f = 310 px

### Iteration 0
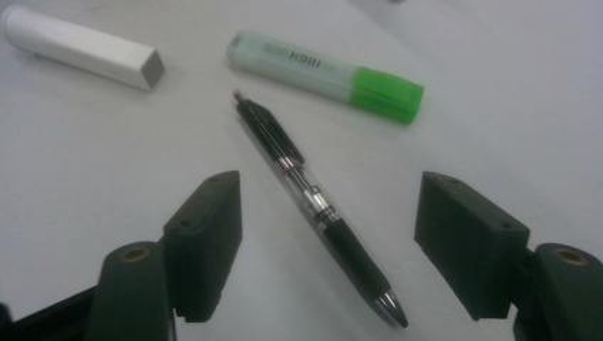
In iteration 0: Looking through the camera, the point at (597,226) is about 164 mm away.

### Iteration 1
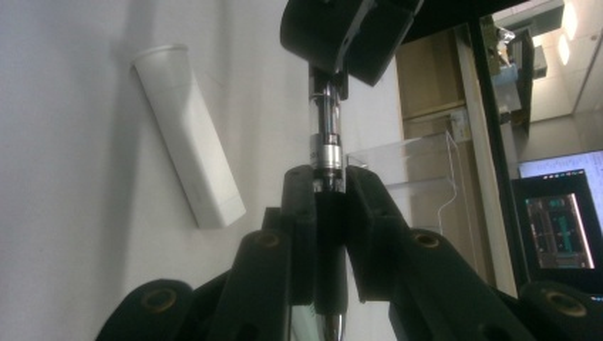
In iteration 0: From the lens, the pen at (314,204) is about 156 mm away.

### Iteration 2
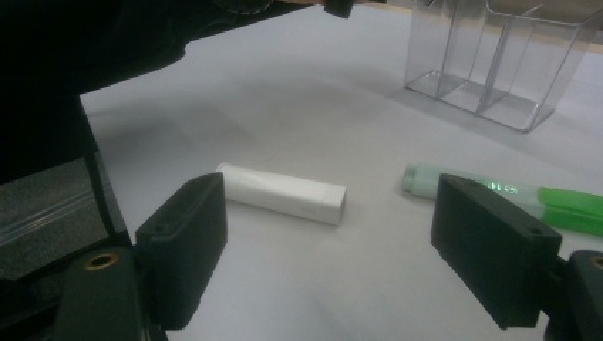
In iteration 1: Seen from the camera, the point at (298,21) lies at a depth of 81 mm.

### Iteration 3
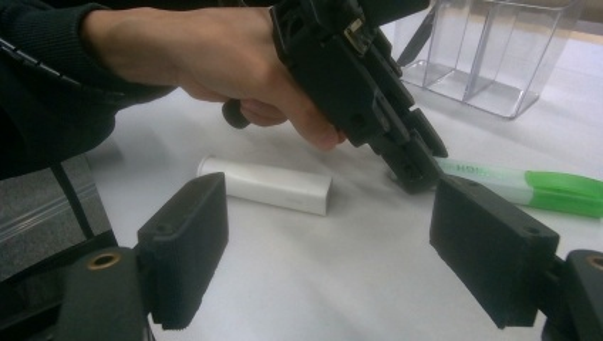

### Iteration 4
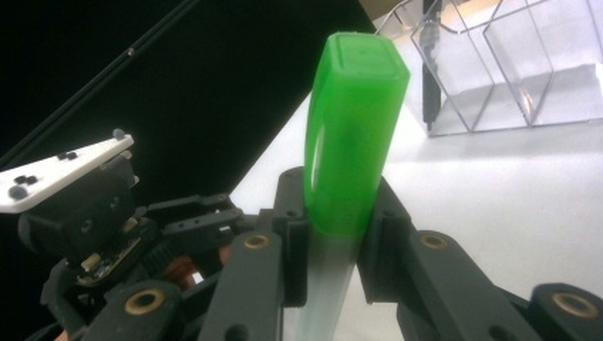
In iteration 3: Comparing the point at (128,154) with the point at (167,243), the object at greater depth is the point at (128,154).

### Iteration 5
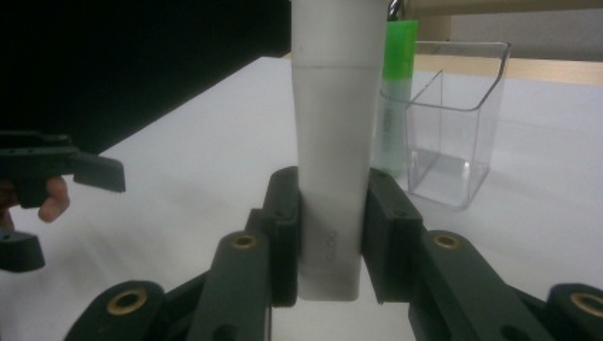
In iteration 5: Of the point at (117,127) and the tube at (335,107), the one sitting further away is the point at (117,127).
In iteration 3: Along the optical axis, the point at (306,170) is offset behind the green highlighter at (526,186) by 50 mm.
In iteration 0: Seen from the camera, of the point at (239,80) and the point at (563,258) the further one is the point at (239,80).
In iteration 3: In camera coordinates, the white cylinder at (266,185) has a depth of 198 mm.
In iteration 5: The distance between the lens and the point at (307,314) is 199 mm.
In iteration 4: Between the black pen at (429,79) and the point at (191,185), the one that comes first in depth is the black pen at (429,79).
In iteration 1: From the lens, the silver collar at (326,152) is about 93 mm away.
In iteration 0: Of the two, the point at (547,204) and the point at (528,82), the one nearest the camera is the point at (547,204).
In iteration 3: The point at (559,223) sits 181 mm from the camera.
